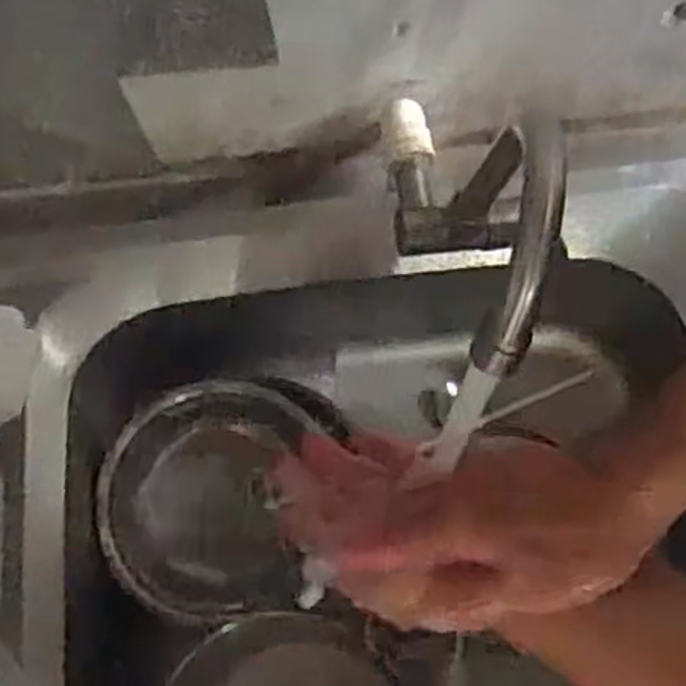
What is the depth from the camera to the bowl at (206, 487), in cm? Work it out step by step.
Opposite edges: (120, 430), (346, 430)
Real span across the line of sight ≈ 16.2 cm
Span in the image = 346 - 120 = 226 px
Focal length ≈ 970 px
Distance from the camera = focal length × real span / span in the image = 970 × 16.2 / 226 = 69.5 cm
